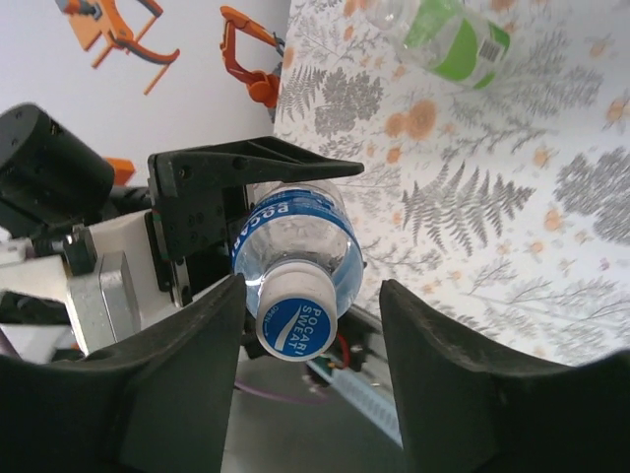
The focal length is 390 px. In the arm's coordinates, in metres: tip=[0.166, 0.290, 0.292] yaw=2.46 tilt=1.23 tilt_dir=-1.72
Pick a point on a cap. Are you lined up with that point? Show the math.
Cap: pixel (293, 326)
Where the gripper would land, going straight down: (312, 284)
Error right in the image ≈ 0.005 m, ignoring height (the point only appears left of the landing spot because of the viewpoint)
Error up in the image ≈ -0.014 m
Image right, in the arm's axes = (cos(yaw), sin(yaw)) = (cos(2.46), sin(2.46)) = (-0.777, 0.630)
Image up, in the arm's axes = (-sin(yaw), cos(yaw)) = (-0.630, -0.777)
Move = error right × image right + error up × image up = 0.005 × (-0.777, 0.630) + (-0.014) × (-0.630, -0.777) = (0.005, 0.014) m
Goal = tip + move = (0.166, 0.290) + (0.005, 0.014) = (0.171, 0.304) m
Distance to move = √(0.005² + 0.014²) = 0.015 m
Lined up (within 0.02 m)? 0.015 < 0.02, so yes
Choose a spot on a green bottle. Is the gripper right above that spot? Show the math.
Green bottle: pixel (450, 35)
Where the gripper would land, going straight down: (312, 284)
Error right in the image ≈ -0.061 m, ignoring height (the point only appears right of the landing spot because of the viewpoint)
Error up in the image ≈ 0.195 m
Image right, in the arm's axes = (cos(yaw), sin(yaw)) = (cos(2.46), sin(2.46)) = (-0.777, 0.630)
Image up, in the arm's axes = (-sin(yaw), cos(yaw)) = (-0.630, -0.777)
Move = error right × image right + error up × image up = -0.061 × (-0.777, 0.630) + 0.195 × (-0.630, -0.777) = (-0.075, -0.190) m
Goal = tip + move = (0.166, 0.290) + (-0.075, -0.190) = (0.091, 0.100) m
Distance to move = √((-0.075)² + (-0.190)²) = 0.204 m
Lined up (within 0.02 m)? 0.204 ≥ 0.02, so no
